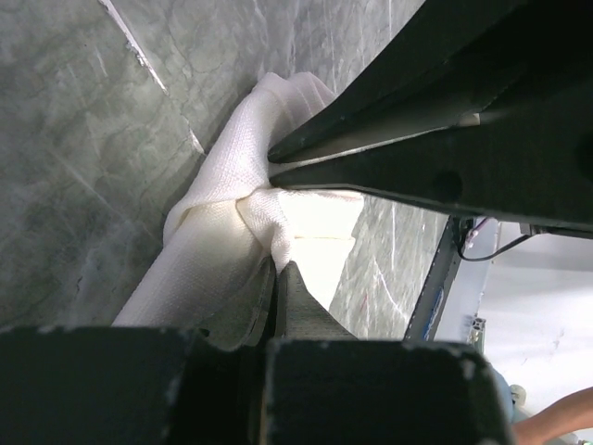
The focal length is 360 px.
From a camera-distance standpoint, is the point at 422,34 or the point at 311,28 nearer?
the point at 422,34

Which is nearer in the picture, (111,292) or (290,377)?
(290,377)

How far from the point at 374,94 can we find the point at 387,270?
22.3cm

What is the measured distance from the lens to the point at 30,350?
0.108 feet

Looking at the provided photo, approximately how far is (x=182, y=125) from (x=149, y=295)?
0.054 m

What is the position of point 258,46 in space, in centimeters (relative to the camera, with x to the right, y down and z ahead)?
(-1.4, -6.7, 13.7)

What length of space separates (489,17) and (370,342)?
6.5 centimetres

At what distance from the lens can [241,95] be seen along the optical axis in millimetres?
134

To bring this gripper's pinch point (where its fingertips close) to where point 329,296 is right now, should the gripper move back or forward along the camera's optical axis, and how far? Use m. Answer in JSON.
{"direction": "forward", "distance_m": 0.040}

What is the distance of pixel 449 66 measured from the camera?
77 mm

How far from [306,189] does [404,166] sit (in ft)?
0.149

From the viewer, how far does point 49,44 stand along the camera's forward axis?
8.3cm

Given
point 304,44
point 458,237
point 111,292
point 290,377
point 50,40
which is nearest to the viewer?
point 290,377

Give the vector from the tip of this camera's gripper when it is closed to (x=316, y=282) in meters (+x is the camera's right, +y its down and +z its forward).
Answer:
(0.016, 0.011, 0.029)

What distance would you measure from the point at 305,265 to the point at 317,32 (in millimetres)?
107

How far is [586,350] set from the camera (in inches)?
51.97

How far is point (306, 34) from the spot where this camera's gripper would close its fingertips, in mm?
103

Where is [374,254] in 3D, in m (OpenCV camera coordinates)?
(0.059, 0.022, 0.268)

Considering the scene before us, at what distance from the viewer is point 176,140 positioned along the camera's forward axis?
11.5 centimetres

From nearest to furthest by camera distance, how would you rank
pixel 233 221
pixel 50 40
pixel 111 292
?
pixel 50 40 → pixel 111 292 → pixel 233 221

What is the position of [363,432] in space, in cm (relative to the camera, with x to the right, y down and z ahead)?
(0.5, 1.7, 2.9)

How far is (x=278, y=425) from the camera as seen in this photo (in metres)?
0.029

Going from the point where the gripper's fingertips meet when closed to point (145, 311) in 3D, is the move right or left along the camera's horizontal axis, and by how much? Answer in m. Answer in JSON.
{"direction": "left", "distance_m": 0.038}

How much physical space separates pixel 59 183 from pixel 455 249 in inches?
19.47

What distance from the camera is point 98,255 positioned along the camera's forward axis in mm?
100

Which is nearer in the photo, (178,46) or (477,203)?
(477,203)

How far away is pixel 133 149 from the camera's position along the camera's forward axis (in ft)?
0.340
